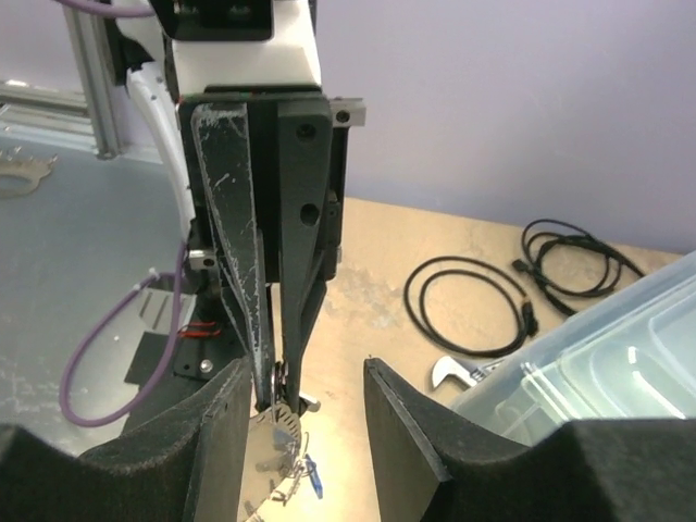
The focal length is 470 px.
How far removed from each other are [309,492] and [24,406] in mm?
299

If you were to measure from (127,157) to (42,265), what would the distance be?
0.792 ft

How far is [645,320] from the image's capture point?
0.39 meters

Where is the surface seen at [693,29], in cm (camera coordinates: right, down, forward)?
(40.5, -27.2, 58.5)

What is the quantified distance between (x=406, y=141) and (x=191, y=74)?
564 mm

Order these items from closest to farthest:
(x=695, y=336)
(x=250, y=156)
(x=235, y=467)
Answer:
(x=235, y=467), (x=250, y=156), (x=695, y=336)

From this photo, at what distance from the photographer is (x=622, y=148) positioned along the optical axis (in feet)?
2.29

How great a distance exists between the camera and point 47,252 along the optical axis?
22.77 inches

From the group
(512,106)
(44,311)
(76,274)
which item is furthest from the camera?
(512,106)

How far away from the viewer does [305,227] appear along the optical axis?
0.19 metres

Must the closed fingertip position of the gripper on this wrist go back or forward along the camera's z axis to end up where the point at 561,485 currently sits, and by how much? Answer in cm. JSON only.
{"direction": "back", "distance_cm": 10.4}

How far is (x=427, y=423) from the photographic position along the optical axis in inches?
3.49

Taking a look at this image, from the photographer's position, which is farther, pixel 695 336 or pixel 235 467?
pixel 695 336

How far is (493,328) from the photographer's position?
626 millimetres

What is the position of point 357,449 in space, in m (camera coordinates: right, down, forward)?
(0.009, 0.196, 0.490)

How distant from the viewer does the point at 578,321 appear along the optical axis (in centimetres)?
38.6

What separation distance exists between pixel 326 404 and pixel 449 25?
0.48 meters

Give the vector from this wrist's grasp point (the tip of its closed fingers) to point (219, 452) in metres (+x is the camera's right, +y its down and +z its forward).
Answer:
(-0.012, 0.009, -0.058)

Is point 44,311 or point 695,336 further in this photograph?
point 44,311

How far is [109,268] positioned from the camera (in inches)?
22.80

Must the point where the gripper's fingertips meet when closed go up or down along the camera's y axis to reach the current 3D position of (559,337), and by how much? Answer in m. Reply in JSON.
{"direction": "down", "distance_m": 0.030}

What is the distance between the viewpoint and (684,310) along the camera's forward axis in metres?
0.40

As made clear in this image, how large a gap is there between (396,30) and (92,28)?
15.86 inches

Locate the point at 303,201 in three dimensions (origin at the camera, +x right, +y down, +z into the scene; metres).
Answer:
(-0.018, -0.024, 0.188)

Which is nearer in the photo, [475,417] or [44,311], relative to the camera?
[475,417]

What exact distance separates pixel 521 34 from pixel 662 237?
433 mm

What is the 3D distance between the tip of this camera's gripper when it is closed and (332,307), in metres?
0.46
